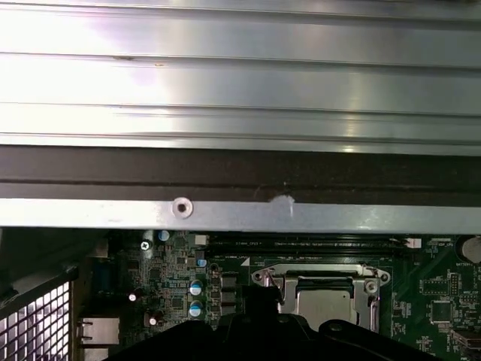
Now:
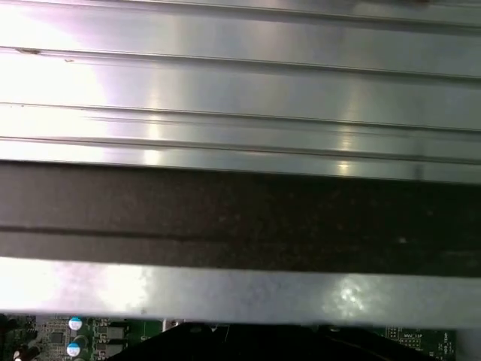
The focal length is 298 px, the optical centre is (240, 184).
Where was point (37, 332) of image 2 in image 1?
[160, 298]
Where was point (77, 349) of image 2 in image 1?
[198, 310]
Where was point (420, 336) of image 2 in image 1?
[477, 292]
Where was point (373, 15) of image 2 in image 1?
[429, 16]
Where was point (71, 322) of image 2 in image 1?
[192, 289]
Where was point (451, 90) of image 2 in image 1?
out of view
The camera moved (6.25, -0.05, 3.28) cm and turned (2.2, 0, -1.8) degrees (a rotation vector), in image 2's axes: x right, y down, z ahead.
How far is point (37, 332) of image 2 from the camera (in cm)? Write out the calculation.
Same point in image 1: (160, 298)
Lens distortion: small
With the camera's turn undone = (160, 298) rotated by (-2.2, 0, 1.8) degrees = (155, 309)
Shift in x = 155 − 37 = 118 px
Pixels from centre = 155 − 240 = -85 px
Depth = (focal length × move right − pixels from centre × move ahead) ÷ shift = (298 × 6.25 − (-85) × 3.28) ÷ 118 = (1862.5 − (-278.8)) ÷ 118 = 2141.3 ÷ 118 = 18.1 cm
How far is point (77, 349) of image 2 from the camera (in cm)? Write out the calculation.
Same point in image 1: (198, 310)
Lens distortion: small
With the camera's turn undone = (198, 310) rotated by (-2.2, 0, 1.8) degrees = (193, 322)
Shift in x = 193 − 77 = 116 px
Pixels from centre = 193 − 240 = -47 px
Depth = (focal length × move right − pixels from centre × move ahead) ÷ shift = (298 × 6.25 − (-47) × 3.28) ÷ 116 = (1862.5 − (-154.16)) ÷ 116 = 2016.66 ÷ 116 = 17.4 cm
